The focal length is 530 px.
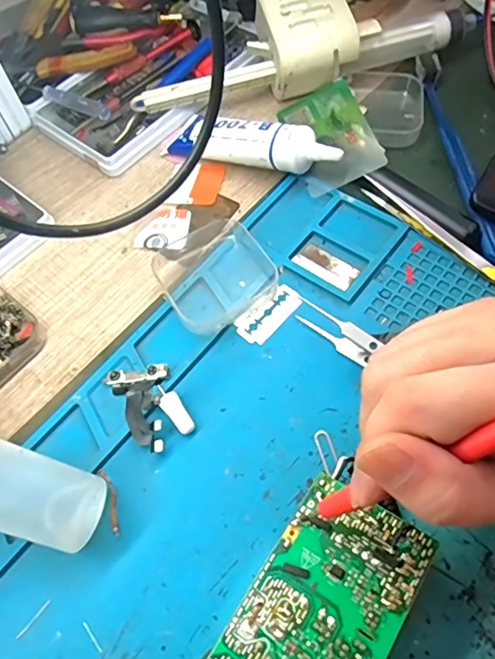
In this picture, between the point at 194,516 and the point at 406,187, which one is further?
the point at 406,187

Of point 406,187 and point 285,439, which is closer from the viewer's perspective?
point 285,439

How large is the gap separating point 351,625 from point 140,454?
12.8 cm

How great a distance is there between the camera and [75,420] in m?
0.284

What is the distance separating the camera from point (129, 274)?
340 millimetres

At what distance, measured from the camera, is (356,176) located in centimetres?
34.4

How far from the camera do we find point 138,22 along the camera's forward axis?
42.3 centimetres

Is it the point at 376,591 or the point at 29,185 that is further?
the point at 29,185

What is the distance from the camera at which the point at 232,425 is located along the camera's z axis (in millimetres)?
279

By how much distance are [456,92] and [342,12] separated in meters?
0.103

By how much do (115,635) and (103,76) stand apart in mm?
395

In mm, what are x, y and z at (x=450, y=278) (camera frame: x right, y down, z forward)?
(120, -30, 312)

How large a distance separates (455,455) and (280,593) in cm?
10.1

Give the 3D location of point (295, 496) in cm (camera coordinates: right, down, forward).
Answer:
(2.3, 8.2, 25.7)

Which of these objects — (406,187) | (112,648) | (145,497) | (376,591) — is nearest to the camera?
(376,591)

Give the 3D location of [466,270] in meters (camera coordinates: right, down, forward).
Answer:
(0.130, -0.035, 0.311)

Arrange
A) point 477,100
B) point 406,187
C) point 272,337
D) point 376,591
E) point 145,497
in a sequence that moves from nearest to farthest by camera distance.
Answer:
point 376,591 → point 145,497 → point 272,337 → point 406,187 → point 477,100

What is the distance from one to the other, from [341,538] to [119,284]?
0.670ft

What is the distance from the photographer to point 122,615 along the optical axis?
0.237 metres

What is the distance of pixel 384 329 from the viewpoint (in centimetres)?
29.8

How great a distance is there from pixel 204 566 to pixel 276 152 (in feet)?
0.806

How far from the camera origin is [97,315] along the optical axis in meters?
0.327

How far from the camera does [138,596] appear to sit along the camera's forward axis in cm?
24.0
